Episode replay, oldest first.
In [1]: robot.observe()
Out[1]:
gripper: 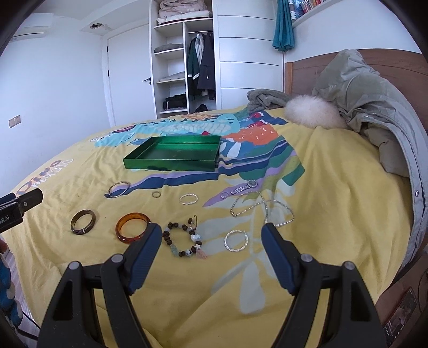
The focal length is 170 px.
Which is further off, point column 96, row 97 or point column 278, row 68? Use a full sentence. Between point column 96, row 97 and point column 278, row 68, the object deeper in the scene is point column 96, row 97.
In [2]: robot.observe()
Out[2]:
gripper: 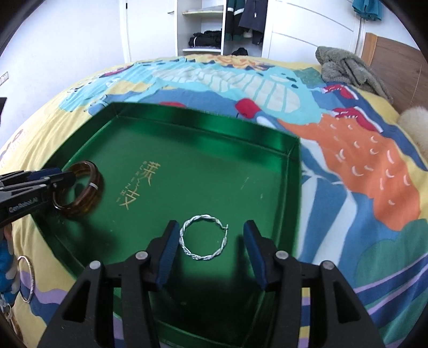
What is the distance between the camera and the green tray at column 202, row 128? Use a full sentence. The green tray at column 202, row 128 has a depth from the camera of 21cm.
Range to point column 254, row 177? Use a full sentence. In camera coordinates, point column 254, row 177 has a depth of 17cm.
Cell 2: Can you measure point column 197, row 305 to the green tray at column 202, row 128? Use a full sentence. Going straight from point column 197, row 305 to the green tray at column 202, row 128 covers 20cm.
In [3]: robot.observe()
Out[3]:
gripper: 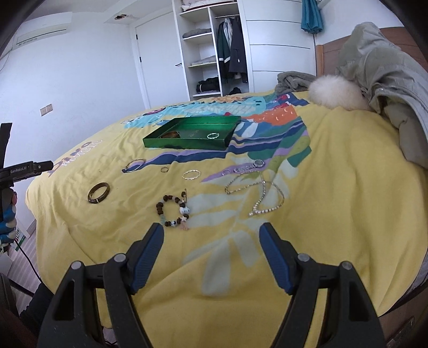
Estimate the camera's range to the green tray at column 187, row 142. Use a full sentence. The estimated depth of the green tray at column 187, row 142 from the camera is 47cm.
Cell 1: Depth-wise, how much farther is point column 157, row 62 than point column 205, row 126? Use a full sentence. Subtracting the depth of point column 205, row 126 from that of point column 157, row 62 gives 66cm.
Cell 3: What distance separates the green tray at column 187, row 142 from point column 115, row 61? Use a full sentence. The distance of the green tray at column 187, row 142 from point column 115, row 61 is about 252cm.
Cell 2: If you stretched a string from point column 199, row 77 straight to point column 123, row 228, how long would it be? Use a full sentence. The distance from point column 199, row 77 to point column 123, row 228 is 38cm.
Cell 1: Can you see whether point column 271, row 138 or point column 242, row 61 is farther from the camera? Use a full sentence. Between point column 271, row 138 and point column 242, row 61, the object deeper in the scene is point column 242, row 61.
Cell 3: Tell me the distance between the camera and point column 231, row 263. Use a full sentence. In camera coordinates, point column 231, row 263 has a depth of 18cm.
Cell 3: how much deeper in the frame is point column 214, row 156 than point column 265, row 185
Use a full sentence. Relative to point column 265, row 185, point column 214, row 156 is further back by 13cm.
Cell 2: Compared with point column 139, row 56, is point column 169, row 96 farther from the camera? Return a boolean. false
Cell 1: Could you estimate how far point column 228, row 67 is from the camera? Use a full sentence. From where the picture was taken, point column 228, row 67 is about 139cm away.
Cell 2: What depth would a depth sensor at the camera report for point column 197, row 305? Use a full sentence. Looking through the camera, point column 197, row 305 is about 9cm away.
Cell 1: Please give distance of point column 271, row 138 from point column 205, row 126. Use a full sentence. distance from point column 271, row 138 to point column 205, row 126 is roughly 42cm
